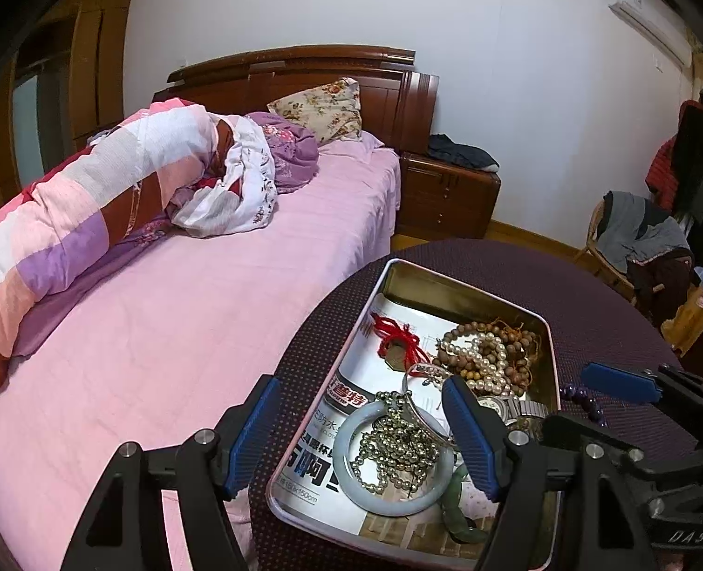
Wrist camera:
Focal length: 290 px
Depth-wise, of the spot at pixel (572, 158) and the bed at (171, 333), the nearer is the bed at (171, 333).
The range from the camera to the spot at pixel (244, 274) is 52 centimeters.
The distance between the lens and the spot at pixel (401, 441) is 15 centimeters.
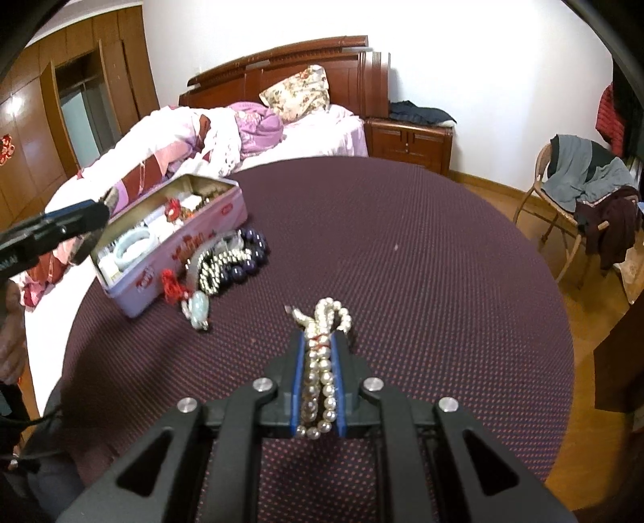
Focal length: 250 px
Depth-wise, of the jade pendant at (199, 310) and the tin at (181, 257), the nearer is the jade pendant.
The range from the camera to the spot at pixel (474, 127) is 123 centimeters.
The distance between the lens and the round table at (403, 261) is 22 centimeters.
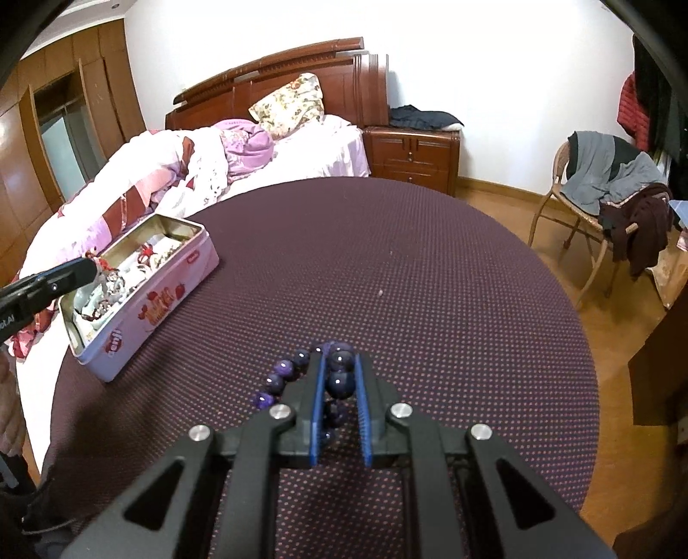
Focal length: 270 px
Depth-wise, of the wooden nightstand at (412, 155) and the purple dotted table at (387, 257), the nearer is the purple dotted table.
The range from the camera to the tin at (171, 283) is 24 centimeters.
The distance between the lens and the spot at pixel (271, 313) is 22 centimeters.
